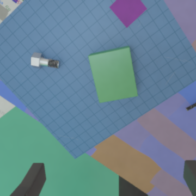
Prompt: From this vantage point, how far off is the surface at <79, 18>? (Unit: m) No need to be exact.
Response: Somewhere near 0.36 metres.

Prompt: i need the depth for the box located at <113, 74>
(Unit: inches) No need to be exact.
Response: That's 14 inches.

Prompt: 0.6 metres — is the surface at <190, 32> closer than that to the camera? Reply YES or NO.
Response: YES

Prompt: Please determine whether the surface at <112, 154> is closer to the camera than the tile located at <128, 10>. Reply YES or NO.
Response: NO

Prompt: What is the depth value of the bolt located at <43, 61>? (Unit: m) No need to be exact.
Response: Approximately 0.37 metres.

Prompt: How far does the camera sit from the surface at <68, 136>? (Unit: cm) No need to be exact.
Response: I'd say 44 centimetres.

